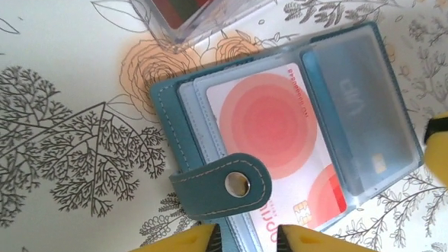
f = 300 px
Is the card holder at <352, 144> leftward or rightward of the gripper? Right, no doubt.
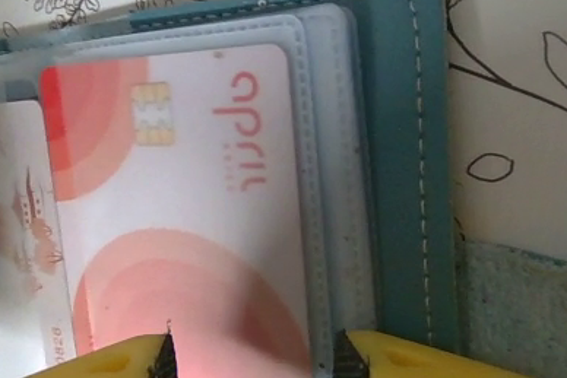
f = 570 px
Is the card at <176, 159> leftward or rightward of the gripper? Left, no doubt.
